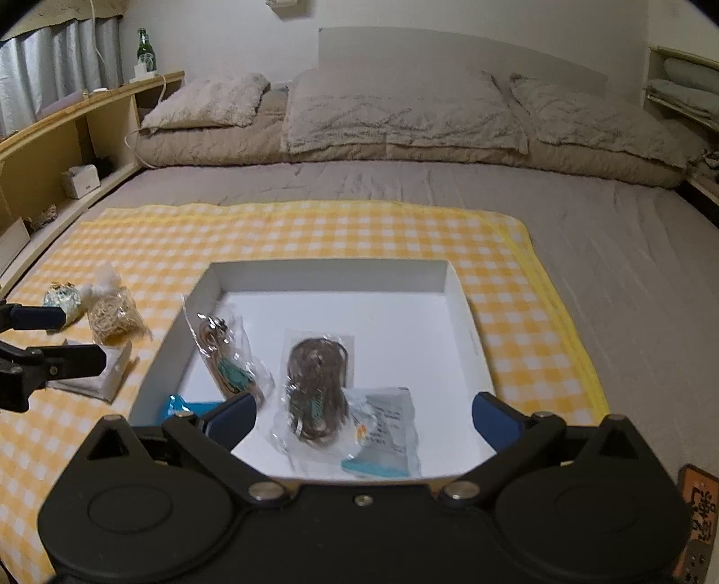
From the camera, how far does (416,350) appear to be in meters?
0.37

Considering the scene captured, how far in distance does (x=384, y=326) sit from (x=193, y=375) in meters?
0.23

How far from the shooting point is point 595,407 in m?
0.30

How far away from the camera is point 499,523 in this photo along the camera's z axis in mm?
45

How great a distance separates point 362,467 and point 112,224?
2.486ft

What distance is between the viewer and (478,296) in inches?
17.29

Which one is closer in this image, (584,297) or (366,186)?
(584,297)

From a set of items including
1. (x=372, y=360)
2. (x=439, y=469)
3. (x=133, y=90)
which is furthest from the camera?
(x=133, y=90)

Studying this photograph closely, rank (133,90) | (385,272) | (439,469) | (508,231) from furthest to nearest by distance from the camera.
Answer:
(133,90) > (508,231) > (385,272) > (439,469)

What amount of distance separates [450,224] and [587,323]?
294 mm

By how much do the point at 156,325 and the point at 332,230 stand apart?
0.32m

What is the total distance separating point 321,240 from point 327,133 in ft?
1.51

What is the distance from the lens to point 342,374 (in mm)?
335

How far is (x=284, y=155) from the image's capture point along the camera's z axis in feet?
2.73

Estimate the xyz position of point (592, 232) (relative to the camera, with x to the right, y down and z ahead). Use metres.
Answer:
(0.478, -0.171, 0.580)

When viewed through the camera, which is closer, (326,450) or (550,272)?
(326,450)

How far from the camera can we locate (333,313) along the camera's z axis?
0.41m

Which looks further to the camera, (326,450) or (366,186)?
(366,186)

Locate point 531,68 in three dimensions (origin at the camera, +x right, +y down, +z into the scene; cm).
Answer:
(62.9, -93.9, 91.6)

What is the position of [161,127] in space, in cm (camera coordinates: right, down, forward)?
(-65.6, -59.0, 79.3)

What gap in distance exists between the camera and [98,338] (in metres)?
0.34

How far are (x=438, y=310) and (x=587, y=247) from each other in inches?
14.79

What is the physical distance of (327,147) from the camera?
826mm
